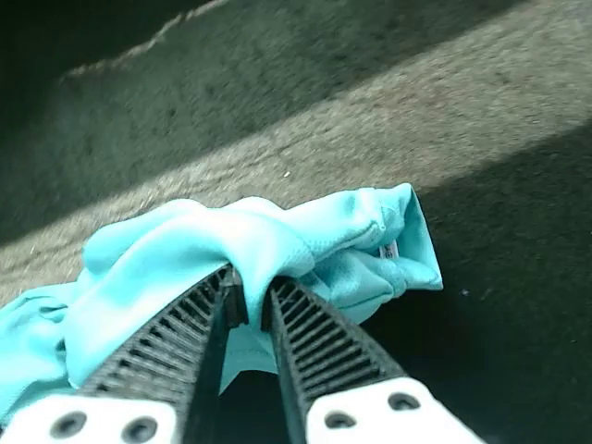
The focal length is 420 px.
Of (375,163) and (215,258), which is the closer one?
(215,258)

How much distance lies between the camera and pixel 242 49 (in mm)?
315

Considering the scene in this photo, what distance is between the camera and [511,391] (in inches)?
9.26

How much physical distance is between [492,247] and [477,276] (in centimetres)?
2.0

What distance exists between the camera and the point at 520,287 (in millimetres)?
247

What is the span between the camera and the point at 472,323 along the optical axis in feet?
0.809

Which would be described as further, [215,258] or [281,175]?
[281,175]

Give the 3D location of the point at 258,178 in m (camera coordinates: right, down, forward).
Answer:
(-0.019, -0.025, 0.289)

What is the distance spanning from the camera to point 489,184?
0.261m

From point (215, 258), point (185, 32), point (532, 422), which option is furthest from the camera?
point (185, 32)

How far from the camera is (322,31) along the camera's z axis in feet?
1.004

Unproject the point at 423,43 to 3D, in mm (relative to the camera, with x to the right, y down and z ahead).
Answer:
(94, -118, 290)

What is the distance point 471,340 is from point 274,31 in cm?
24.8

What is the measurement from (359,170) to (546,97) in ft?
0.409

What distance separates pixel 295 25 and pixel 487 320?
239 millimetres

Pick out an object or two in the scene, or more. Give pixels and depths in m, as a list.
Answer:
- turquoise shirt (240, 245): 0.129 m

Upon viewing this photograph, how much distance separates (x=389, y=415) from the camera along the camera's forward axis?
7.3cm

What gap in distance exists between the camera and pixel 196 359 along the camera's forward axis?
0.294 ft
